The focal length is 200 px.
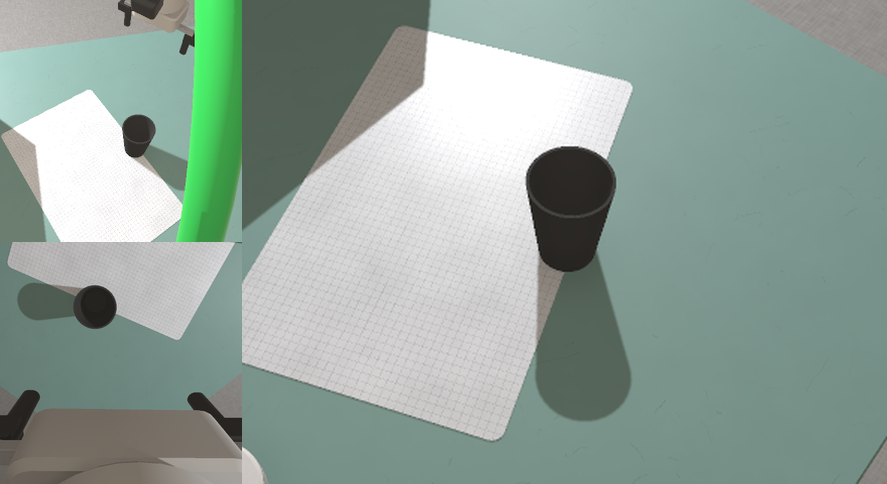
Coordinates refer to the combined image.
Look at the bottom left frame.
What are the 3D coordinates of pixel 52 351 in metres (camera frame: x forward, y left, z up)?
(0.494, 0.173, 0.028)

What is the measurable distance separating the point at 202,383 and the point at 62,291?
443mm

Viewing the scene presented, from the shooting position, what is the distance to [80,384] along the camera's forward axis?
21.22 inches

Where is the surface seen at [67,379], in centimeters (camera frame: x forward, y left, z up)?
(52.9, 14.5, -4.5)

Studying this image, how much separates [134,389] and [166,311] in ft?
0.740

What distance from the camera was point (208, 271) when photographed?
0.463m

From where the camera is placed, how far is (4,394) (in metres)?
1.426

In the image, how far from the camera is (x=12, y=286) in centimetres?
42.3

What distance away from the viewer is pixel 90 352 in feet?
1.663

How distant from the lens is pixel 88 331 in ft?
1.590

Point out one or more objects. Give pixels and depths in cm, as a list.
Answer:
- cup (95, 307): 45.9 cm

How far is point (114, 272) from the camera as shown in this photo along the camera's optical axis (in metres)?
0.438

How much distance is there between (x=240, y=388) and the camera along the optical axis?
5.355ft

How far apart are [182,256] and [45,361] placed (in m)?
0.409
